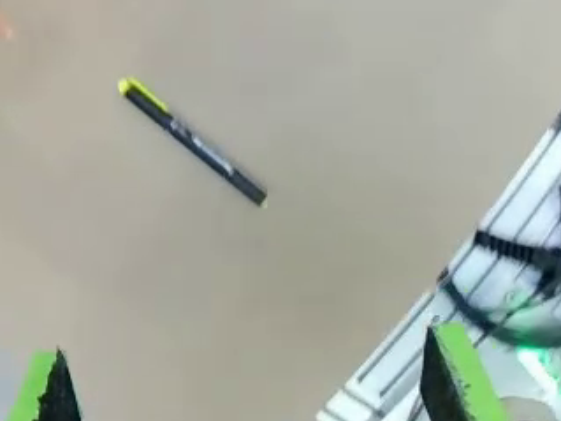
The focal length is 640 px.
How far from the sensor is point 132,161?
444 mm

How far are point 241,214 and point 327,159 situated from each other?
0.237ft

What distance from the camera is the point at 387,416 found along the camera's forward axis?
24.86 inches

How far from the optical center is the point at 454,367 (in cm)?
12.3

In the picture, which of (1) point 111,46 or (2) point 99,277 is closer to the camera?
(1) point 111,46

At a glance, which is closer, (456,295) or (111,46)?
(111,46)

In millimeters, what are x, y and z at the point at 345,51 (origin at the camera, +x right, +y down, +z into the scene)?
(46, -108, 429)

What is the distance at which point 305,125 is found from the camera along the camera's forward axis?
17.29 inches

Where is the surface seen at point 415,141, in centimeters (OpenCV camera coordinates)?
(9.6, -4.7, 44.2)

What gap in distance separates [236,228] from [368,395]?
0.931 feet

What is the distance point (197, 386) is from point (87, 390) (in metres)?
0.091

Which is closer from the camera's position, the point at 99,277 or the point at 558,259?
the point at 99,277

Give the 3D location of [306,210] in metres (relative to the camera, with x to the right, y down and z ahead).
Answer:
(0.019, 0.000, 0.451)

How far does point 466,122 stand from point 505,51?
5.9cm

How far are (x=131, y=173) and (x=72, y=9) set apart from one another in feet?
0.414

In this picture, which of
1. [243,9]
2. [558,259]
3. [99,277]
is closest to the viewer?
[243,9]

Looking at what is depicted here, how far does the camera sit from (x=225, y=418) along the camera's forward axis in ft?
1.596

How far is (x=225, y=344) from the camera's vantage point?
1.549 ft

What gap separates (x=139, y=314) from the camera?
0.468m

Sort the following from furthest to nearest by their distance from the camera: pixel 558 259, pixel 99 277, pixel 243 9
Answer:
pixel 558 259
pixel 99 277
pixel 243 9

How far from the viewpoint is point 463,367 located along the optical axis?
12.3 cm

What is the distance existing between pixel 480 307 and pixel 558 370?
103 mm

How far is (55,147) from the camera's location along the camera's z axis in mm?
441
